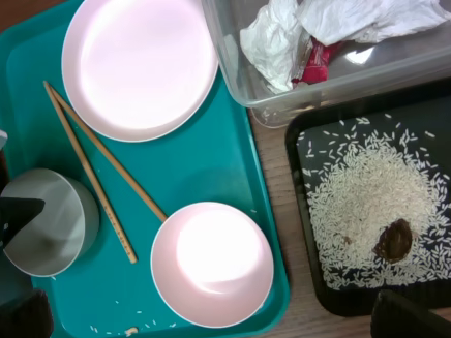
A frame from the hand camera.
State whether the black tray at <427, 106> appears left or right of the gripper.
Right.
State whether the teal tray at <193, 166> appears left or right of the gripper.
Left.
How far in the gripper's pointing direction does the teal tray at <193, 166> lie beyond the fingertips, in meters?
Approx. 0.269 m.
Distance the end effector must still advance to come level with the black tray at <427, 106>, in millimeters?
Approx. 237 mm.
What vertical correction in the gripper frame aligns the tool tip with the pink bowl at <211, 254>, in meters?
Down: 0.143 m.
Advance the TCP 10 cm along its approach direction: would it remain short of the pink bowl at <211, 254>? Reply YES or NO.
YES.
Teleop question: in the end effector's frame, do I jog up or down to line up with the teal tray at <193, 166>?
Down.
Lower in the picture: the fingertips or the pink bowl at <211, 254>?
The fingertips.
